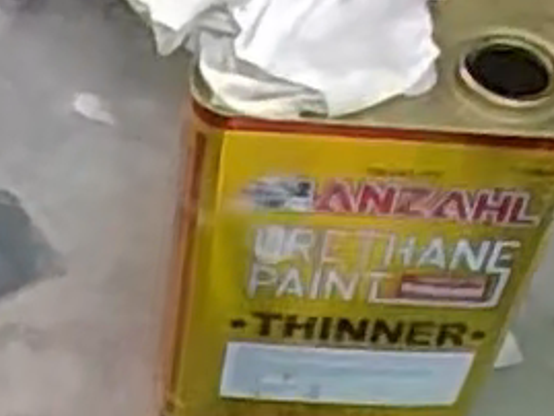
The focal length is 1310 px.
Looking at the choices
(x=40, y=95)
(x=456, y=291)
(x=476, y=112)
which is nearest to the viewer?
(x=476, y=112)

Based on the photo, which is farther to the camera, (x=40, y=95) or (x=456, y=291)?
(x=40, y=95)

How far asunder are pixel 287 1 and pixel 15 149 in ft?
1.18

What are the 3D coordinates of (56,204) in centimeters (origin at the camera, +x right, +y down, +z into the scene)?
(-13.9, -0.2, 81.7)

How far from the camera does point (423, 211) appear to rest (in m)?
0.57

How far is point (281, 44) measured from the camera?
0.52m

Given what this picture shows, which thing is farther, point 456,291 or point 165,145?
point 165,145

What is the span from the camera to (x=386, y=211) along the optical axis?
0.57m

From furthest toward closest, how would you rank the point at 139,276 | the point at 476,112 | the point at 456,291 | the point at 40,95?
the point at 40,95 > the point at 139,276 > the point at 456,291 > the point at 476,112

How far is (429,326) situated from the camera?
2.068ft

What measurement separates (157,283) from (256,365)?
147 millimetres

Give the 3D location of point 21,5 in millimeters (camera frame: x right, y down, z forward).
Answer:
(-185, -147, 936)

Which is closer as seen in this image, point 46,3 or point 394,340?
point 394,340

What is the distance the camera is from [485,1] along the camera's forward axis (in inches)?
23.27

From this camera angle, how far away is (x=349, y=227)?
0.57m

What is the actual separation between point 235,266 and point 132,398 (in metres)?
0.17

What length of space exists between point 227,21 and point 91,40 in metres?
0.41

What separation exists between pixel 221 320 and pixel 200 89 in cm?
14.8

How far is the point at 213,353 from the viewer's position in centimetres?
64.8

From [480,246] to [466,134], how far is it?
72 millimetres

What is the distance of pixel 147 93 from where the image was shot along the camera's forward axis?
0.91 metres

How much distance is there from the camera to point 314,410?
69.0 centimetres

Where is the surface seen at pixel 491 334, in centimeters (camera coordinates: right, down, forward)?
(10.3, 6.1, 64.0)
